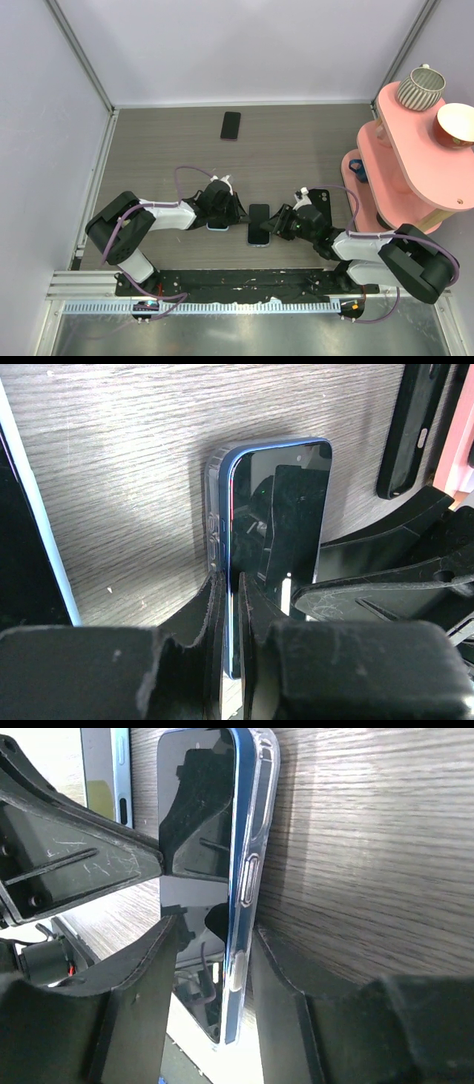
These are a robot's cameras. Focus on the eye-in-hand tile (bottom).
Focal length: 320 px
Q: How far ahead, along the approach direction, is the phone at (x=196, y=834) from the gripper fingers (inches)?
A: Approx. 1.0 in.
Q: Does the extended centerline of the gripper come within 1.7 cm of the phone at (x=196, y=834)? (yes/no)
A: No.
